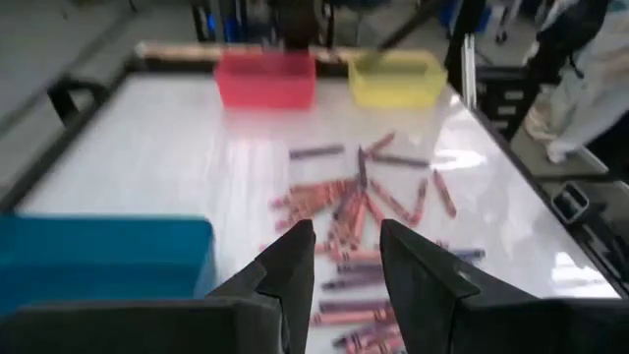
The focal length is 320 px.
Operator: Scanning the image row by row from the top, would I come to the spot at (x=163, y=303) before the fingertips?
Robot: no
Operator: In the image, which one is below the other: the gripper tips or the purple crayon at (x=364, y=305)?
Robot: the purple crayon at (x=364, y=305)
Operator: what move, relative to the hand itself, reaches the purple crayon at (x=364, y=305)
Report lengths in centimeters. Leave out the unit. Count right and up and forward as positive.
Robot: [3.9, -18.4, 17.6]
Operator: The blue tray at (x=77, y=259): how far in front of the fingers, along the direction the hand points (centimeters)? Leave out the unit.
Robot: 19.9
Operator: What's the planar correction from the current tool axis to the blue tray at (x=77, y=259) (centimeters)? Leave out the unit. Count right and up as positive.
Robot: [-27.5, -14.3]
